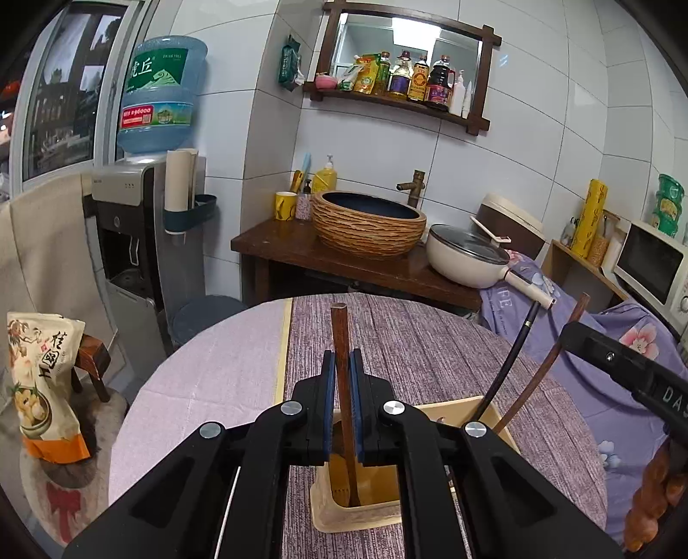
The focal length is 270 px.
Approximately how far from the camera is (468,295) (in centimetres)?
71.5

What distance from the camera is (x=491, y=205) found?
0.829m

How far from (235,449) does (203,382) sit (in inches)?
12.27

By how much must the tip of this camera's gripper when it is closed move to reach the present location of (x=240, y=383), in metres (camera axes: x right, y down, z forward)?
(-0.144, 0.096, 0.202)

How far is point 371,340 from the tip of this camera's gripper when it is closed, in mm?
348

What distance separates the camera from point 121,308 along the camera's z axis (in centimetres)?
71.8

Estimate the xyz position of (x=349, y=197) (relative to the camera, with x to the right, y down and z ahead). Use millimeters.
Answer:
(23, -351, 966)

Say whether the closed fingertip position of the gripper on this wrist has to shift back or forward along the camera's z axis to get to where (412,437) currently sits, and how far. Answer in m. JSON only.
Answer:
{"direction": "back", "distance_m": 0.066}

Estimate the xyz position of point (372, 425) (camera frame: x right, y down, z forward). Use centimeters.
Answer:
(0.9, 4.1, 7.3)

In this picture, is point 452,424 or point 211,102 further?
point 211,102

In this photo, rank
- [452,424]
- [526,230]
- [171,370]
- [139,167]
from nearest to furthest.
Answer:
[452,424] → [171,370] → [139,167] → [526,230]

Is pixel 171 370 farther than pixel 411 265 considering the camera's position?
No

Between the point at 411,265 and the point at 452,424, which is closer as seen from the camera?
the point at 452,424

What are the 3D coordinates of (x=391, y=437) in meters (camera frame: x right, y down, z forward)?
(0.014, 0.044, 0.069)

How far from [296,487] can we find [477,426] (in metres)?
0.253

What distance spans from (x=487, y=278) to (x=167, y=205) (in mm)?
931

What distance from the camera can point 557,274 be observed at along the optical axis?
39.68 inches

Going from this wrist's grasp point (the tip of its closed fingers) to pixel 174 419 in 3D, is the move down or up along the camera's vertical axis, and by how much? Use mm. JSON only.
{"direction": "down", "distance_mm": 130}

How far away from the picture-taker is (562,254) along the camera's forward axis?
954 mm

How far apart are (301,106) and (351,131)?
9.97 inches

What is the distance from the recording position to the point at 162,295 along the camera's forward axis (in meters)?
0.701

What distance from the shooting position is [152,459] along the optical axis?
19.6 cm

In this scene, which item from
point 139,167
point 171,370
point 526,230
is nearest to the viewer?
point 171,370

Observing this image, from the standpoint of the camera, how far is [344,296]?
0.574m

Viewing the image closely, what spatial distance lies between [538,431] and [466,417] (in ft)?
0.939

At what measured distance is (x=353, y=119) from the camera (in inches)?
36.84

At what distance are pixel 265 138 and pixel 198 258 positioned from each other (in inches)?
19.41
